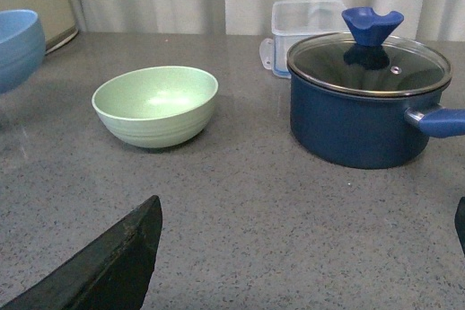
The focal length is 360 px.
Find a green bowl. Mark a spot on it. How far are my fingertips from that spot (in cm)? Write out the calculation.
Where the fingertips would meet: at (300, 206), depth ≈ 10.0 cm
Green bowl: at (159, 107), depth ≈ 44.0 cm
Forward = object depth − fingertip depth = 44.0 − 10.0 = 34.0 cm
Right of the fingertips ≈ -14.7 cm
Down from the fingertips ≈ -4.5 cm
Distance = √(forward² + right² + down²) = √(34.0² + (-14.7)² + (-4.5)²) = 37.3 cm
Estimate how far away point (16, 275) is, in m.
0.253
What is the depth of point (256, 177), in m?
0.344
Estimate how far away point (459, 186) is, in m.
0.333
